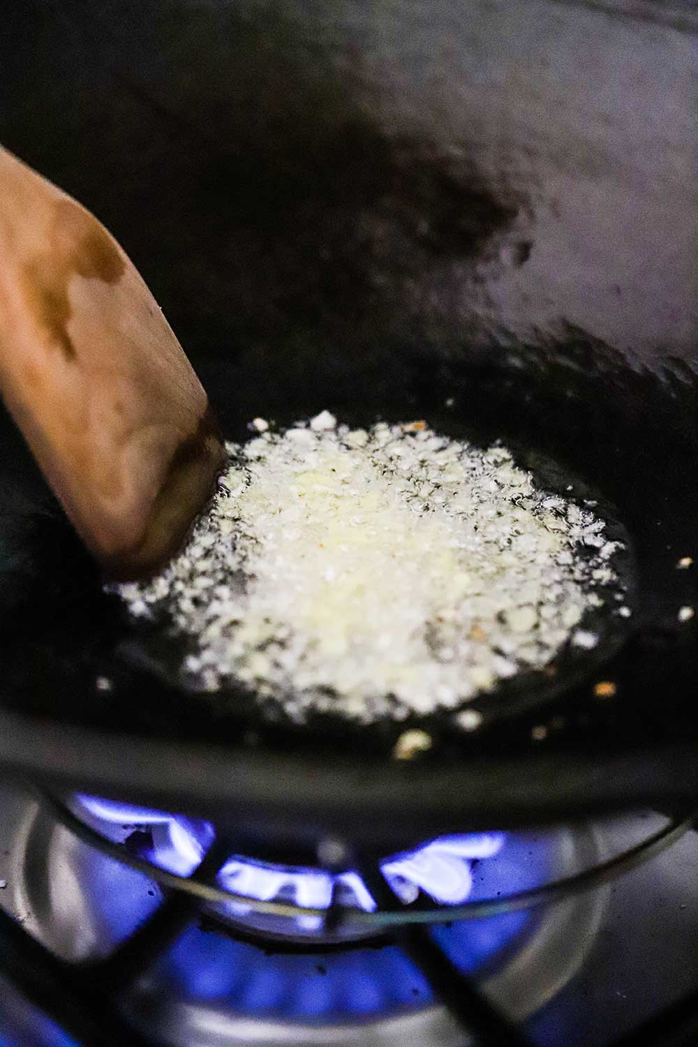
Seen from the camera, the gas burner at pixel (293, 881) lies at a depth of 33cm.
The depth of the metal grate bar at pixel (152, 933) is 32cm.
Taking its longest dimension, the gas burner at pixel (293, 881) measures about 10cm.
